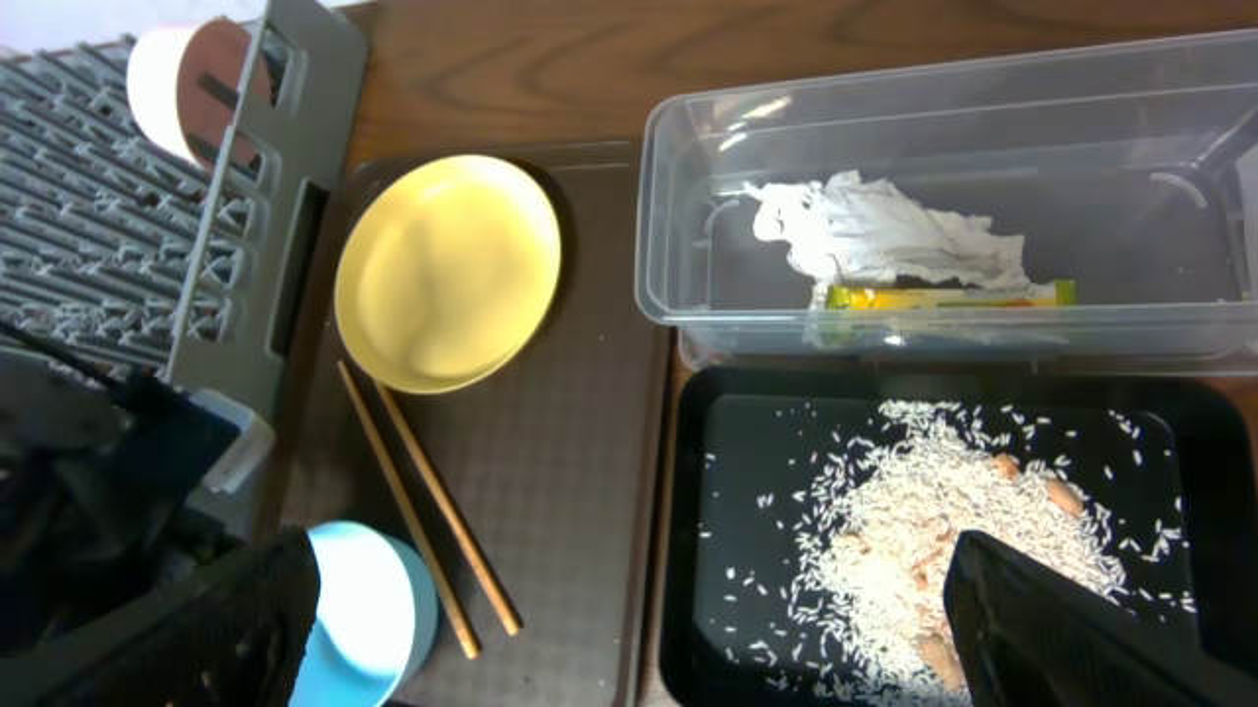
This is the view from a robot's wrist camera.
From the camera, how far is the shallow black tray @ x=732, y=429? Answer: about 39.5 cm
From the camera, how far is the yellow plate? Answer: about 48.5 cm
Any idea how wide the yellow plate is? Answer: about 18.7 cm
